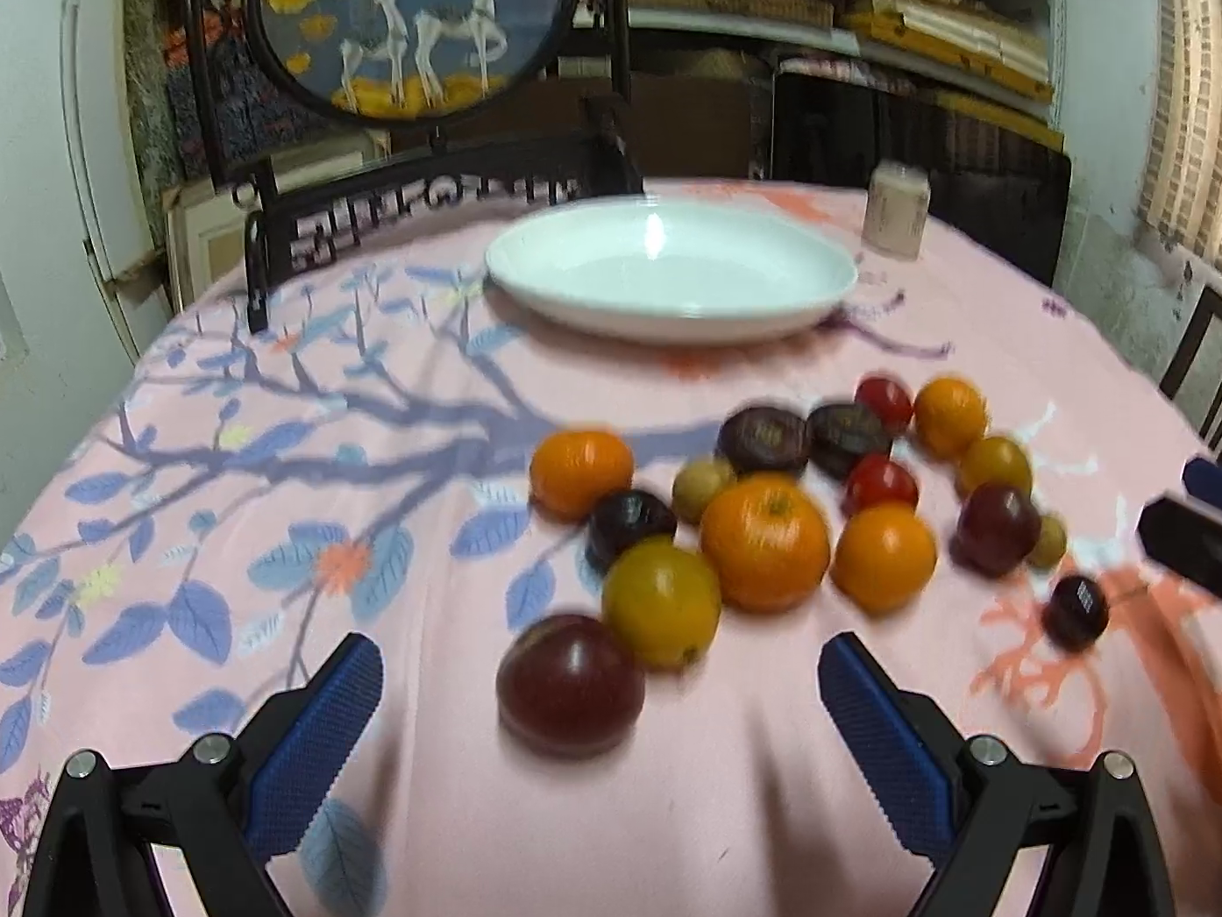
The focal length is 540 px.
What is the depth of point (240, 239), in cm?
100.1
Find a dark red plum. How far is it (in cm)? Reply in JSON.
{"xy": [570, 685], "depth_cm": 12.4}
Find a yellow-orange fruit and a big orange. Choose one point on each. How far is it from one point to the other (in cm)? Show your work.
Yellow-orange fruit: at (662, 602), depth ≈ 14.8 cm
Big orange: at (765, 541), depth ≈ 16.2 cm
Gap across the image ≈ 3.7 cm
Depth gap = 16.2 - 14.8 = 1.4 cm
Total distance = √(gap across the image² + depth gap²) = √(3.7² + 1.4²) = 4.0 cm
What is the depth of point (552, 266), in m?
0.380
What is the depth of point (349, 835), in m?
0.117
